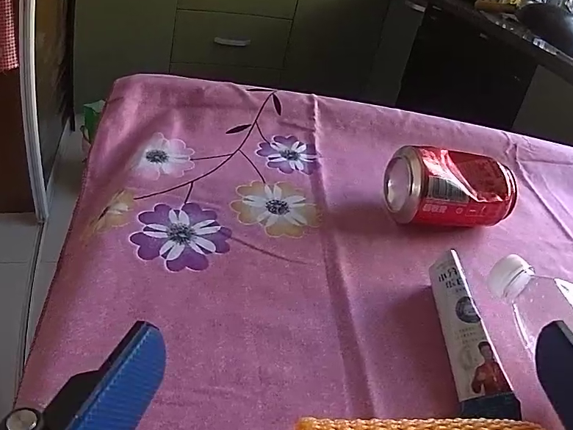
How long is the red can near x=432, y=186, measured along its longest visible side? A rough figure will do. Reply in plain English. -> Measured along its longest side, the red can near x=432, y=186 is about 12 centimetres.
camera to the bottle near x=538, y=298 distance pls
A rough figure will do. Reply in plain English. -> The bottle near x=538, y=298 lies at roughly 27 centimetres from the camera.
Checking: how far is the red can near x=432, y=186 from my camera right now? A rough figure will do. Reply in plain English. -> The camera is separated from the red can near x=432, y=186 by 35 centimetres.
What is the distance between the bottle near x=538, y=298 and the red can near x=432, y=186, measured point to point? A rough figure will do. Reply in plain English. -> The distance of the bottle near x=538, y=298 from the red can near x=432, y=186 is about 12 centimetres.
